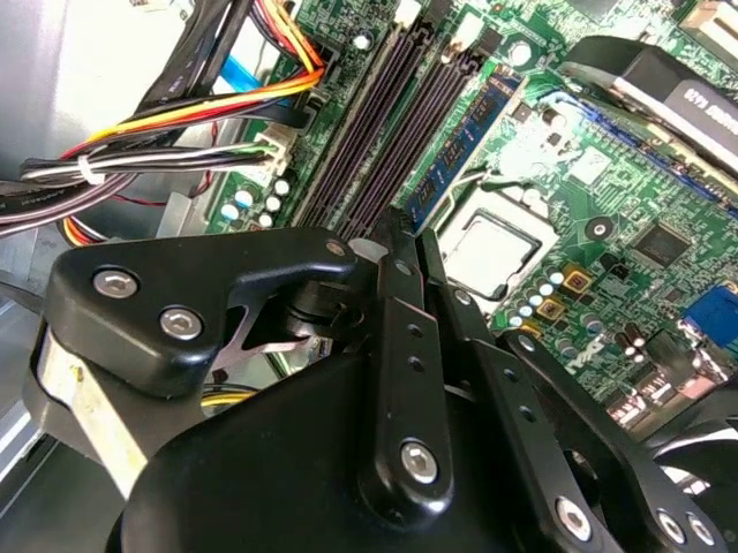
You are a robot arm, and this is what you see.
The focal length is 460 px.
Q: Pixel 722,226 — depth? Report lengths in mm. A rough figure will do. Leave out the unit.
A: 201
Q: From the viewpoint of this shot, is pixel 623,203 under 80 millimeters away? Yes or no?
A: no
Q: depth of pixel 444,53
Report lengths in mm. A rough figure will do. Leave out the unit.
A: 163
Q: What depth would a depth sensor at the camera report for pixel 212,309? Report lengths in mm. A rough figure will do. Leave out the unit.
A: 80
Q: What depth does the camera see pixel 38,480 at? Report lengths in mm. A rough figure will do. Leave out the unit.
A: 217
Q: Less than 410 millimeters between the lens and pixel 213,219? Yes or no?
A: yes
